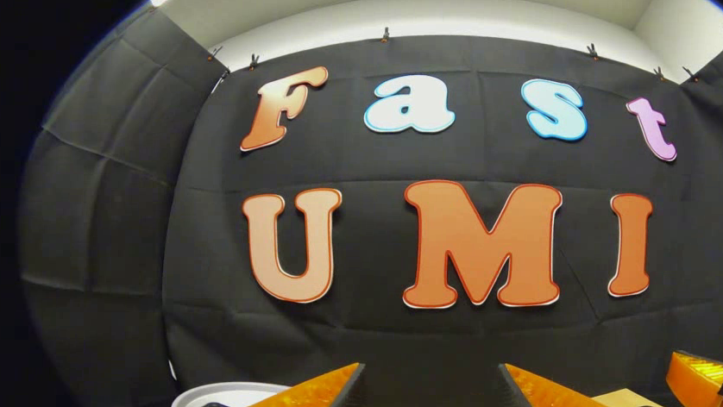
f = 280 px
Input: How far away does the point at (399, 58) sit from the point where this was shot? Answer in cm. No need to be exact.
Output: roughly 80 centimetres
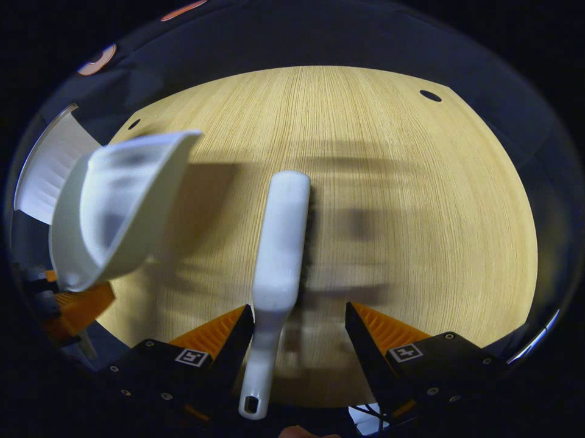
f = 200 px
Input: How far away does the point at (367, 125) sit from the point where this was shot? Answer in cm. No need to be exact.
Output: roughly 23 centimetres
